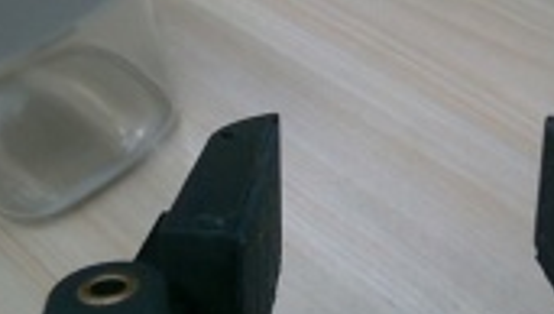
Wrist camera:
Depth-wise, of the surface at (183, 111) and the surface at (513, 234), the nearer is the surface at (513, 234).
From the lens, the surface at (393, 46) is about 27.1 centimeters away.
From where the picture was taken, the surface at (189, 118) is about 25.4 centimeters away.
